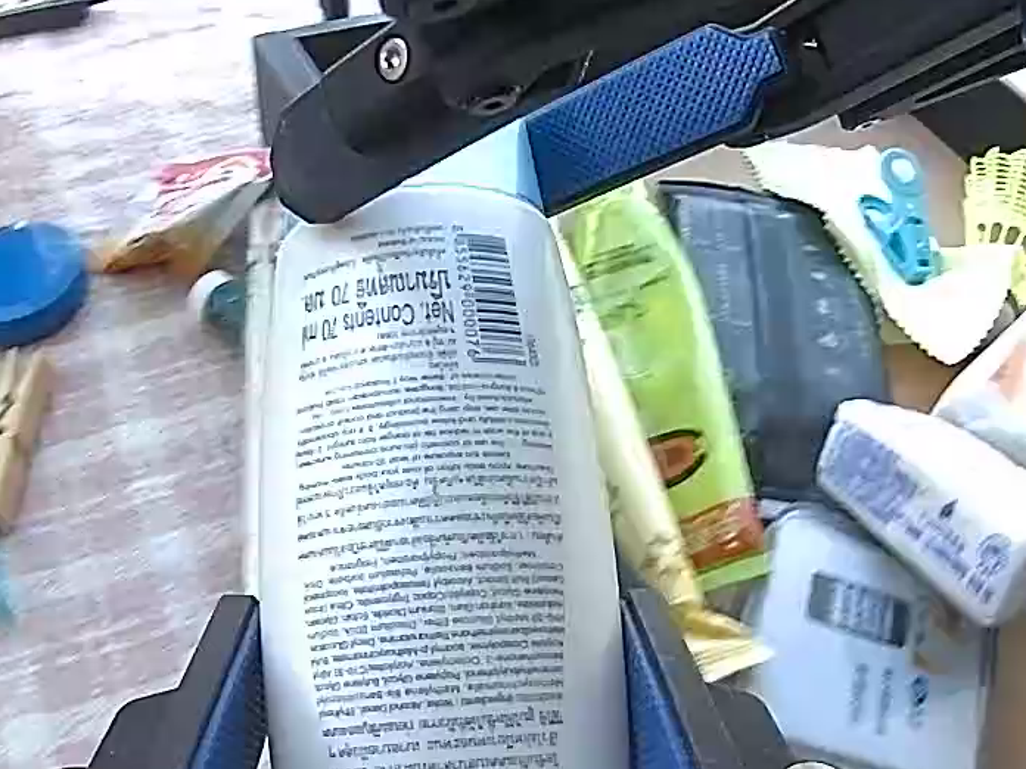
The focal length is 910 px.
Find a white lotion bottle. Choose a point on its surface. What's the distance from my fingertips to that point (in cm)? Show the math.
Where the fingertips would meet: at (441, 614), depth ≈ 13.1 cm
White lotion bottle: at (444, 559), depth ≈ 10.3 cm
Forward = object depth − fingertip depth = 10.3 − 13.1 = -2.8 cm
Right of the fingertips ≈ 0.0 cm
Down from the fingertips ≈ -1.4 cm
Total distance = √(forward² + right² + down²) = √((-2.8)² + 0.0² + (-1.4)²) = 3.1 cm
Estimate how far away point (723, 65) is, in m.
0.131
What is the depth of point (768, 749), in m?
0.082
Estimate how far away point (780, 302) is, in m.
0.279
